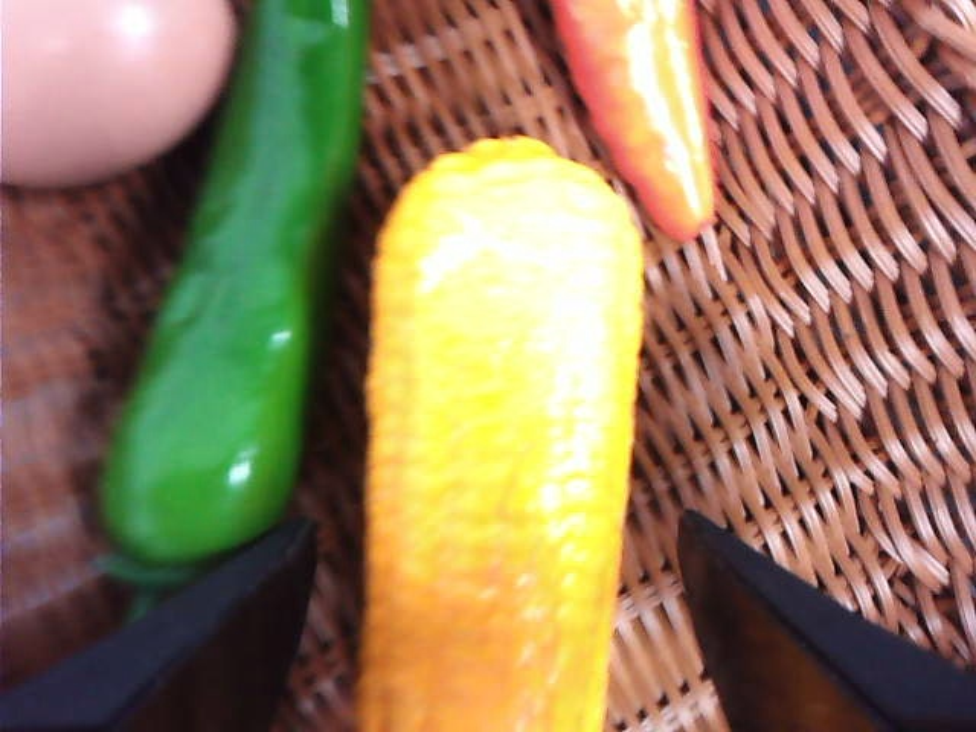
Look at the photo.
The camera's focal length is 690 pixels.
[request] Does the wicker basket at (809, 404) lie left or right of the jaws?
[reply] Right.
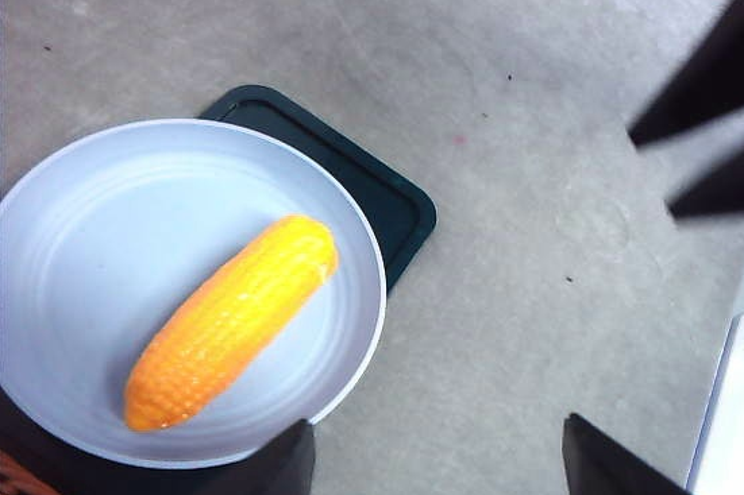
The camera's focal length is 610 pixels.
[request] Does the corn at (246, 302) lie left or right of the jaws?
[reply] Left.
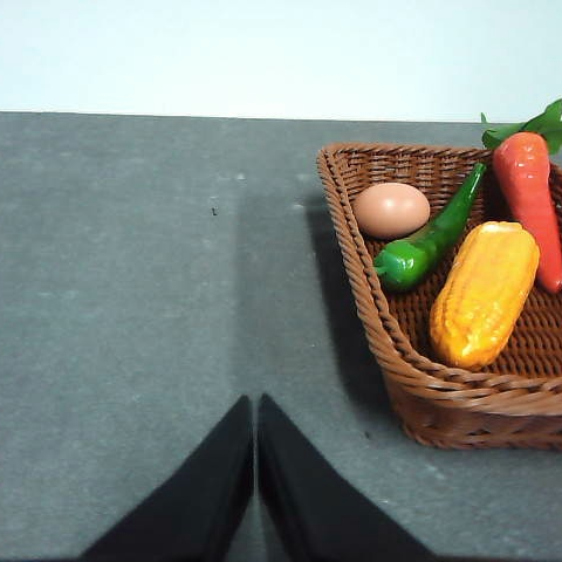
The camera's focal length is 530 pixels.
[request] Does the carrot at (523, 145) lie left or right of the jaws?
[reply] Right.
